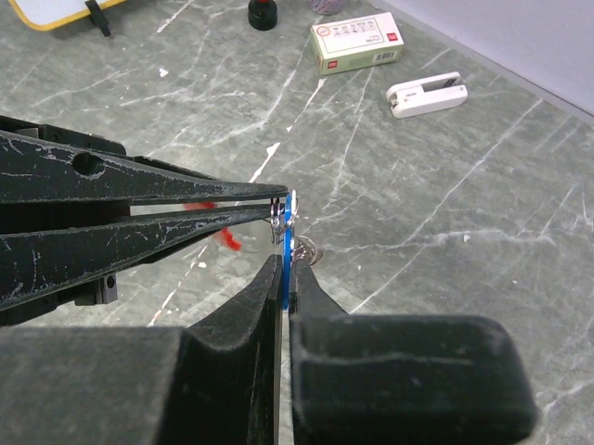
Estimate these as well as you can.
i wonder if the box is wider than 10 centimetres
Return a boolean. False
Measure the straight-line distance from the keys at (290,223) to the small white clip-like block at (427,93). No need to be exact. Around 40 centimetres
Length of the box? No need to be exact. Around 12 centimetres
Tell me the distance from the viewpoint to the small white clip-like block. No need to be exact. Around 47 centimetres
If you measured the small white clip-like block with a tape, what would you get along its longest side? No need to be exact. Around 10 centimetres
To grasp the small white clip-like block, what opening width is needed? No need to be exact. Around 4 centimetres
camera to the keys distance pls
No need to be exact. Around 15 centimetres
